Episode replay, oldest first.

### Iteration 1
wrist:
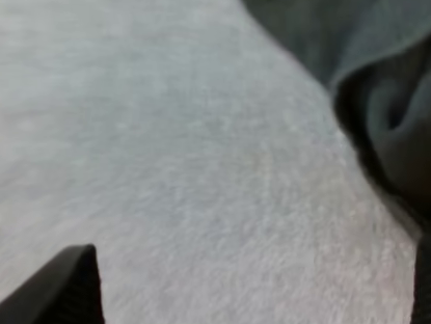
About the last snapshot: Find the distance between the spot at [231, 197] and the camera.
~12.8 in.


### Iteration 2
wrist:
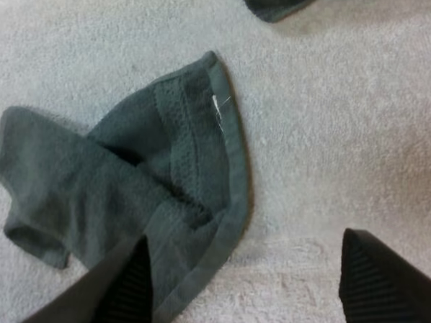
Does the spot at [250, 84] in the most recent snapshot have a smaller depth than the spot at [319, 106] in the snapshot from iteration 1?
No.


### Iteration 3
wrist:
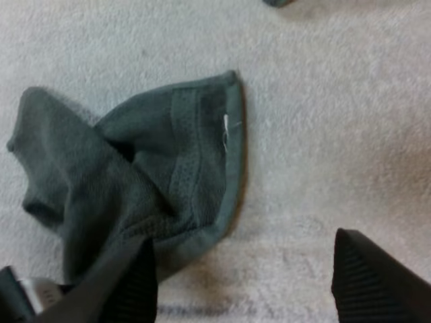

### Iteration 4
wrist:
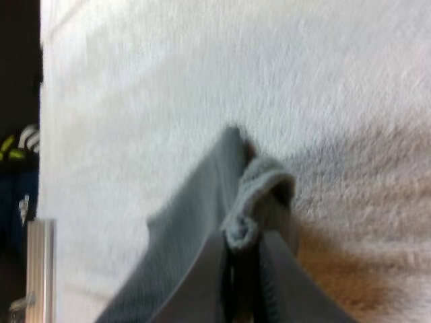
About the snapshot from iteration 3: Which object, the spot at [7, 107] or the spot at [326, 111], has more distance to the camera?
The spot at [7, 107].

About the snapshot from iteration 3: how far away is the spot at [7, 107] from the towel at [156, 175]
~8.3 in.

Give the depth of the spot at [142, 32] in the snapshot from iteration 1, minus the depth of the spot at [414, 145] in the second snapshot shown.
2.5 in.

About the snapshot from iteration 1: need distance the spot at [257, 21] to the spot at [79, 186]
~5.5 in.

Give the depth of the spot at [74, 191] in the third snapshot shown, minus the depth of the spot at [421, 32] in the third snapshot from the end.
2.0 in.

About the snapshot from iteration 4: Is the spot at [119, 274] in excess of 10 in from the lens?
Yes.

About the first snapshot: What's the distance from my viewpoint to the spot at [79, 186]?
~14.5 in.

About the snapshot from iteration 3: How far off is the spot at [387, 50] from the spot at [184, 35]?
~7.1 in.

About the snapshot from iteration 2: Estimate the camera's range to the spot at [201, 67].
~15.0 in.

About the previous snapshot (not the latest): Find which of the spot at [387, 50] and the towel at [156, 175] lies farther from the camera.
The towel at [156, 175].

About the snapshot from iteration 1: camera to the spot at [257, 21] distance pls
~13.6 in.

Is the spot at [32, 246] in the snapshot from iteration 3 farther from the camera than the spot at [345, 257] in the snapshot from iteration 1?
Yes.

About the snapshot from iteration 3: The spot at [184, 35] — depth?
~15.2 in.

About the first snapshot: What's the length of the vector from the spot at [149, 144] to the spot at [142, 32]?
~2.9 in.

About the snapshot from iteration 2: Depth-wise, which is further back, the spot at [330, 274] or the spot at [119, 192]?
The spot at [119, 192].

